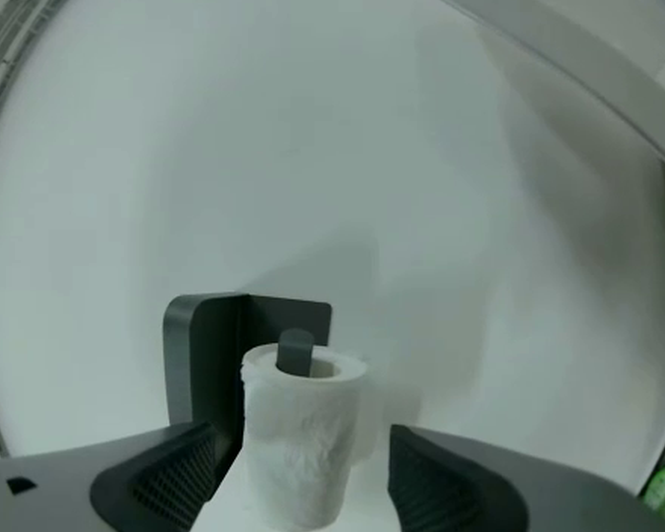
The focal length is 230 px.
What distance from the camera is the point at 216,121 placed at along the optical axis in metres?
0.221

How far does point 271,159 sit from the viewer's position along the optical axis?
21.7 centimetres

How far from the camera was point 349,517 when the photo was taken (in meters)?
0.186

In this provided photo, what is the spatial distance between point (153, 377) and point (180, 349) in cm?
17.1

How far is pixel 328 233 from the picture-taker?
213 millimetres

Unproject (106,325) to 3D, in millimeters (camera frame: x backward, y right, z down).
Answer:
(-203, -292, 64)

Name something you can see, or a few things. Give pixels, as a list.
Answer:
- roll (298,442)

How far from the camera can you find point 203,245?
210mm

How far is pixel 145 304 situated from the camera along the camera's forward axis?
0.672 feet

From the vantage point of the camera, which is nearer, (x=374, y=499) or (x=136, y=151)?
(x=374, y=499)

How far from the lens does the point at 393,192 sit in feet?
0.709

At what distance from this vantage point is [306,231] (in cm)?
21.3

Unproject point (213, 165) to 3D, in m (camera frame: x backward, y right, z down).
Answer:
(-0.217, -0.119, -0.110)

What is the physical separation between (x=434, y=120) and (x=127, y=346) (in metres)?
0.436

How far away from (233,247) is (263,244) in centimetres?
3.1

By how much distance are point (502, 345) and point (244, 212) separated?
294 millimetres
